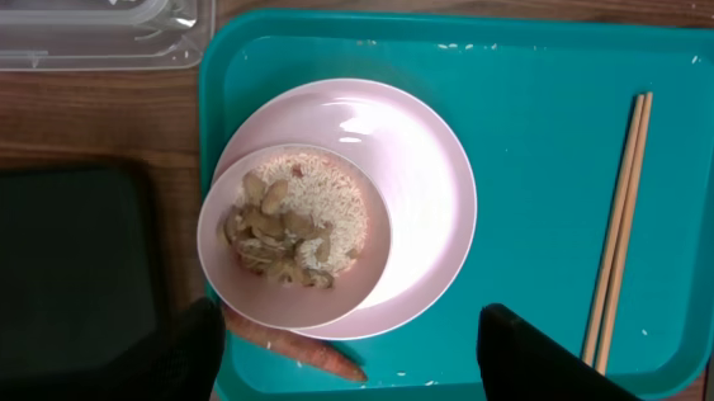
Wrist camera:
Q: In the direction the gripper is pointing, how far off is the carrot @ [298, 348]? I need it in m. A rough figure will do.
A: Roughly 0.14 m.
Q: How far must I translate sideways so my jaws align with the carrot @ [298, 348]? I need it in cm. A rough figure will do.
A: 4 cm to the left.
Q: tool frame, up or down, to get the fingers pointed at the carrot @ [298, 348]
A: Down.
